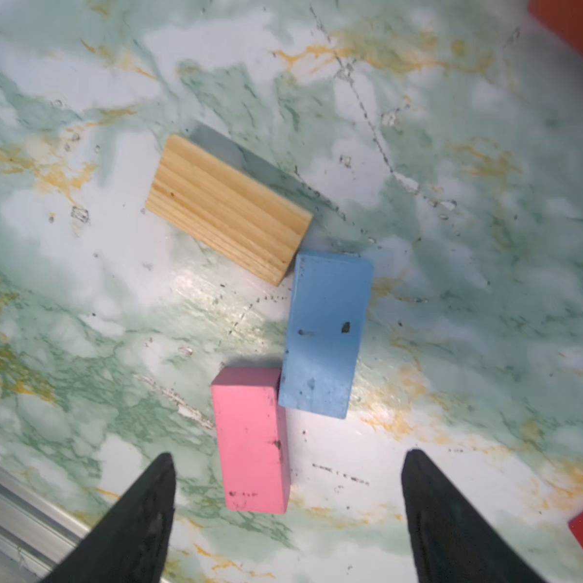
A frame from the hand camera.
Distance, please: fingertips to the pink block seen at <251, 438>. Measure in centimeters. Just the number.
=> 5.0
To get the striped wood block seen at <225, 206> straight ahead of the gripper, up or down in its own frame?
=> up
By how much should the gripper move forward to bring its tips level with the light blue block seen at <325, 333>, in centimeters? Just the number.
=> 4.3
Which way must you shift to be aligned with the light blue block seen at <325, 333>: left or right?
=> right
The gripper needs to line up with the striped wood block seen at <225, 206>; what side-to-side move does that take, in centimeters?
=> left 2.2
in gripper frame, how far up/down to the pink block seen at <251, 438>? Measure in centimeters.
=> down 3.1
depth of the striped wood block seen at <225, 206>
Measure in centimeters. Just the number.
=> 12.2
